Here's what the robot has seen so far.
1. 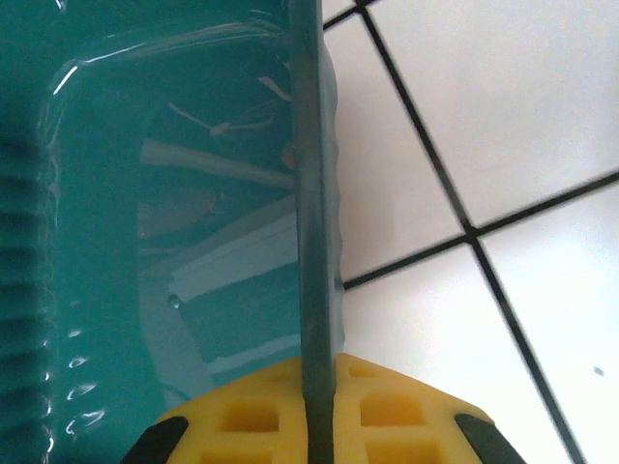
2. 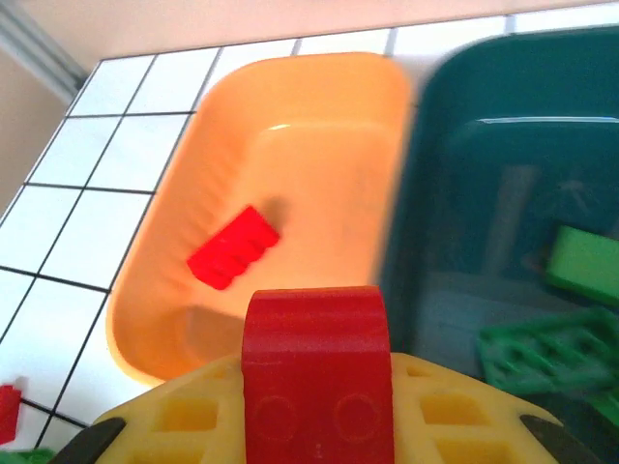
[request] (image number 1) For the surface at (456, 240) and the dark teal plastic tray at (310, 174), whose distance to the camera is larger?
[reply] the surface at (456, 240)
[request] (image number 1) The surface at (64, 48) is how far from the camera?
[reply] 16.7 centimetres
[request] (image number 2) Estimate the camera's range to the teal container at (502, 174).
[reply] 26.0 centimetres
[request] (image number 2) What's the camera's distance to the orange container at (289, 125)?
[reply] 33.6 centimetres
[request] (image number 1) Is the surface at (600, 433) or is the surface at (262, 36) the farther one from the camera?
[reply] the surface at (262, 36)
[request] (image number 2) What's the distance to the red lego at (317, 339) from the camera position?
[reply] 7.6 centimetres
